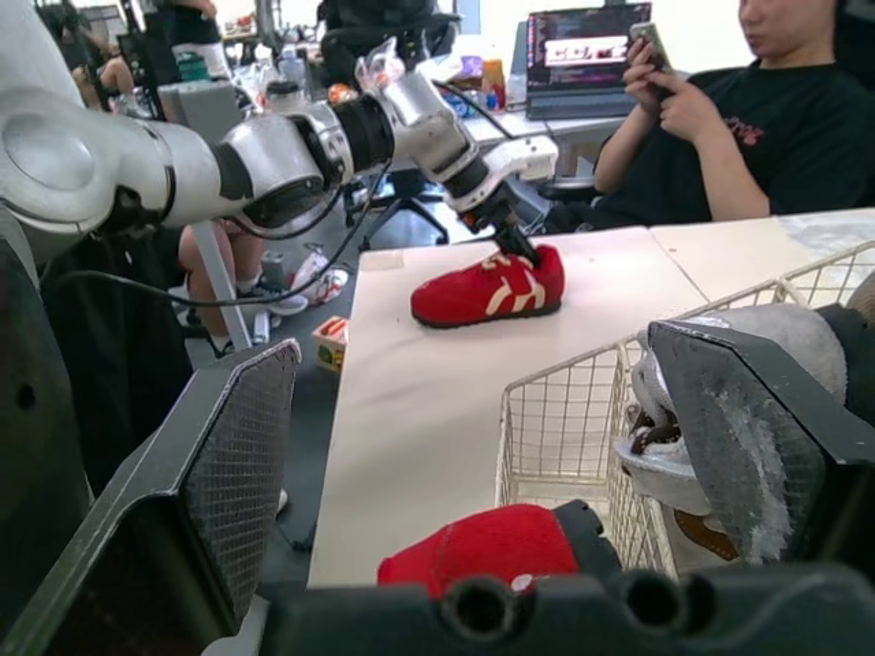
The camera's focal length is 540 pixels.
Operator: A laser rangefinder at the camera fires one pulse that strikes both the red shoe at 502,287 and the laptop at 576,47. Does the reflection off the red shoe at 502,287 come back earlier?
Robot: Yes
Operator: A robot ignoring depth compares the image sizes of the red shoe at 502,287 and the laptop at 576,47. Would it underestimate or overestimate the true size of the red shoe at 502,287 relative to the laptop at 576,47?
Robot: Overestimate
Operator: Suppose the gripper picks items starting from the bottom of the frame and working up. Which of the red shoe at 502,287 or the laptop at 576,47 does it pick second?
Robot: The laptop
